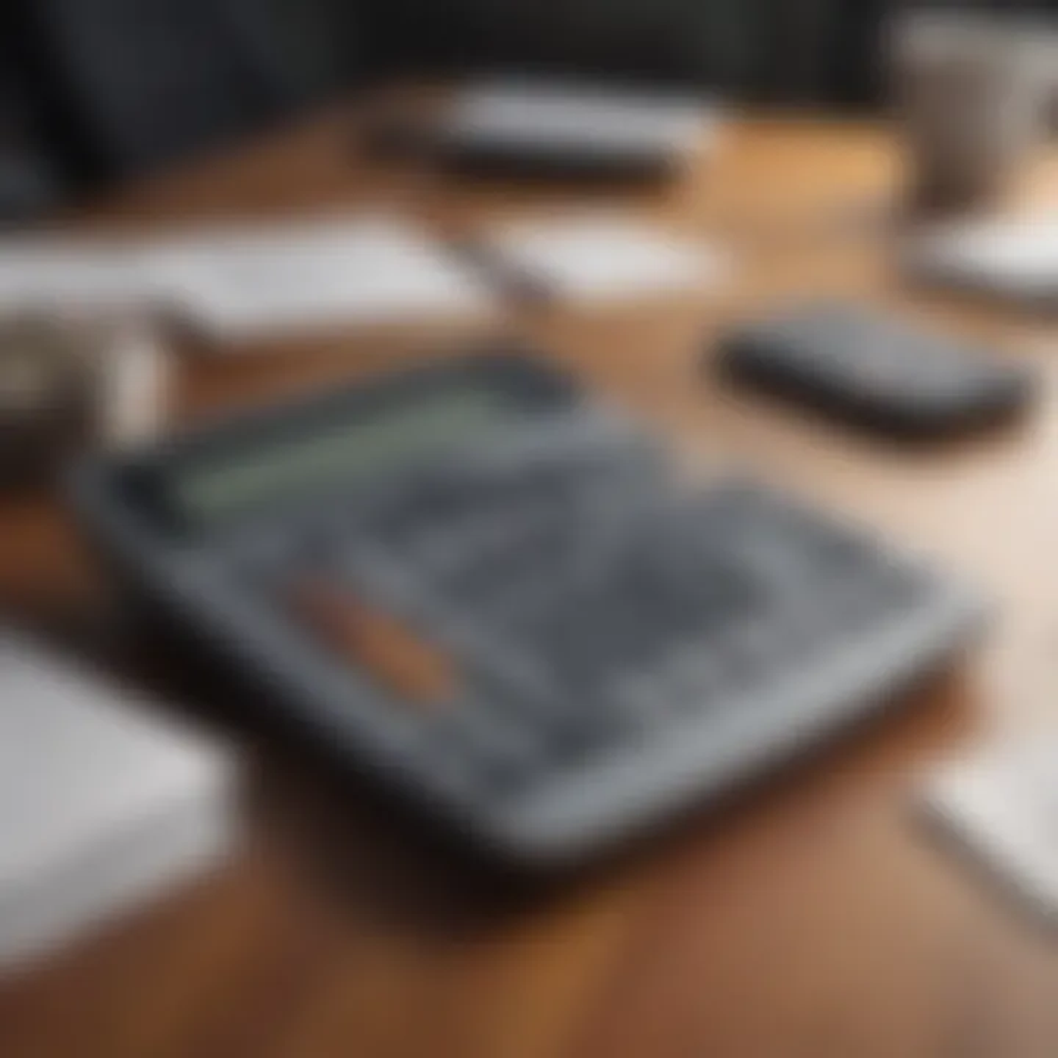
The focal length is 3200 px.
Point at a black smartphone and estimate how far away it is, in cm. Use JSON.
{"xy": [875, 372], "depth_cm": 96.5}
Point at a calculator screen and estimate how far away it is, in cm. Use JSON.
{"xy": [332, 454], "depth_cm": 83.3}
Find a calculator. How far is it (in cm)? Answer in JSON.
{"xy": [515, 600], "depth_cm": 77.9}
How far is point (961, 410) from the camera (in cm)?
93.9
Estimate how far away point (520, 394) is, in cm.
88.8
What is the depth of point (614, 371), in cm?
98.4
